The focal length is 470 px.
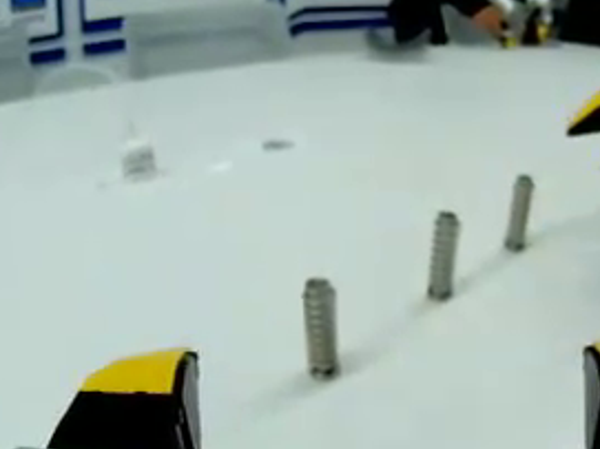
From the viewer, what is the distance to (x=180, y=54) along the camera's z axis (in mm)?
1040

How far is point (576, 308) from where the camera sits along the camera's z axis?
0.838 ft

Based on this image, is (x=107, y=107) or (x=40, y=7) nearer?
(x=107, y=107)

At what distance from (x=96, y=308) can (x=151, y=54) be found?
34.17 inches

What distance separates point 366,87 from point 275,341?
666 mm

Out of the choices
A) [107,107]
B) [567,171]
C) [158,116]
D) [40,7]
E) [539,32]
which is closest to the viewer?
[567,171]

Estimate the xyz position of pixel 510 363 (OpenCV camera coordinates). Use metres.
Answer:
(0.108, 0.079, 0.228)

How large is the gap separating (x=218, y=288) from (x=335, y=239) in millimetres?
100

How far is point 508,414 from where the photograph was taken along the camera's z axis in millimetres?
199

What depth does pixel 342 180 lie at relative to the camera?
1.498 feet

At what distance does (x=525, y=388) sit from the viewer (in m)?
0.211

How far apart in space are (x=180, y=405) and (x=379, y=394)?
0.151 m

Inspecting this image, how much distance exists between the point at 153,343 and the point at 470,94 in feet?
2.274

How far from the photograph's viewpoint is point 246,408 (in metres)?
0.221

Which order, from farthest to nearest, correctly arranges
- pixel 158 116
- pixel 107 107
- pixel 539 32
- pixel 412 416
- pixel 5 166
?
1. pixel 539 32
2. pixel 107 107
3. pixel 158 116
4. pixel 5 166
5. pixel 412 416

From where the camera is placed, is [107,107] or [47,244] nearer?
[47,244]

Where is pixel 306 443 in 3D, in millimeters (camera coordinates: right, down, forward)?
(-1, 101, 201)

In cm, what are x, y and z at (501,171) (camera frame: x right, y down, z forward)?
(20.8, -5.1, 45.4)

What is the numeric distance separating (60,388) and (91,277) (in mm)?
108

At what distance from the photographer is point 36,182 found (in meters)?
0.473

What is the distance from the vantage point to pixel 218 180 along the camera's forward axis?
0.468 meters

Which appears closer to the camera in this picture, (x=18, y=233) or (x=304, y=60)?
(x=18, y=233)

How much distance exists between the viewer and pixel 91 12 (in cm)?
179.1
